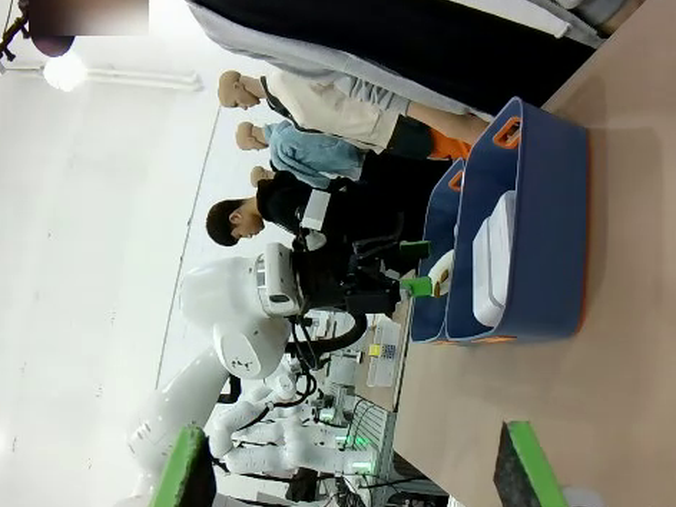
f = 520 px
<question>Tell me if pixel <102, 496> is beyond 10 m from the camera. Answer in JSON.</question>
<answer>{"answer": false}</answer>
<question>Which one's nearer, pixel <665, 25> or pixel <55, 214>? Answer in JSON.</question>
<answer>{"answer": "pixel <665, 25>"}</answer>
<question>Estimate how far from the lens pixel <92, 404> is. Report lengths in metres. Answer in JSON.</question>
<answer>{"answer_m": 4.4}</answer>
<question>distance from camera to pixel <5, 247>? Report lengths in metres. Answer in JSON.</question>
<answer>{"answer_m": 4.1}</answer>
<question>Camera-to-pixel <665, 331> range? Report lengths in metres. Answer in JSON.</question>
<answer>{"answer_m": 0.4}</answer>
<question>Using depth, how far is pixel <5, 247> from pixel <55, 214>? Report lengths in metres. Answer in JSON.</question>
<answer>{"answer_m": 0.6}</answer>
<question>Distance of pixel <102, 496> relative to pixel <665, 331>? Report lengths in metres. Answer in JSON.</question>
<answer>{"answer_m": 5.2}</answer>
<question>Depth reading at pixel <136, 85>? Report lengths in metres. Answer in JSON.</question>
<answer>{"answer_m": 4.9}</answer>
